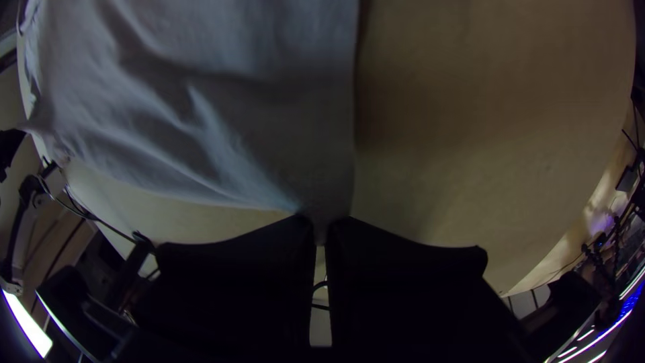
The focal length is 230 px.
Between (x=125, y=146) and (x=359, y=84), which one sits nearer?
(x=359, y=84)

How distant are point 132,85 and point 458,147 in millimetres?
210

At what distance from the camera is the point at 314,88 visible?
10.4 centimetres

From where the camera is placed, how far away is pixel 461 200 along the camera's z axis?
145mm

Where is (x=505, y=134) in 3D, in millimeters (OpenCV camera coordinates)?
(118, -12, 113)

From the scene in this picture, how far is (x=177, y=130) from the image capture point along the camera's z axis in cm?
12.4

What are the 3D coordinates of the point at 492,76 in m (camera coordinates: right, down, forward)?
(0.095, -0.043, 0.097)

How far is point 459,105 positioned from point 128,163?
0.804 feet

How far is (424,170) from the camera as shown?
0.135m

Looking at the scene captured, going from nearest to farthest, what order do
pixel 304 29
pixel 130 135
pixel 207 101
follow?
1. pixel 304 29
2. pixel 207 101
3. pixel 130 135

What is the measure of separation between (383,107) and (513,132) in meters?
0.093

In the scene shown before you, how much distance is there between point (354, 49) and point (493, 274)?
0.311 meters

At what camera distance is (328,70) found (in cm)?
9.8

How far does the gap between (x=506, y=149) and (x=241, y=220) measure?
21.2cm

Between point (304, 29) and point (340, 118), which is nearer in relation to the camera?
point (304, 29)

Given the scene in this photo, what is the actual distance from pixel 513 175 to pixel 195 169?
22.5 cm

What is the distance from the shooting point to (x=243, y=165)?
0.411 ft

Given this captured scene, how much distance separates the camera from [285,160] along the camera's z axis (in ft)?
0.389

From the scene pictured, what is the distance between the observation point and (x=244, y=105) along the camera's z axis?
0.359 feet

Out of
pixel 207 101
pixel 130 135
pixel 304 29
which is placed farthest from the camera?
pixel 130 135

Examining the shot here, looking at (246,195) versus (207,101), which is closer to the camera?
(207,101)

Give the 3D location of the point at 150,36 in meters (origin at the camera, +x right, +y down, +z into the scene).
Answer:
(-0.097, -0.067, 0.092)

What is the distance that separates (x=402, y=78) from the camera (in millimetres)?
108
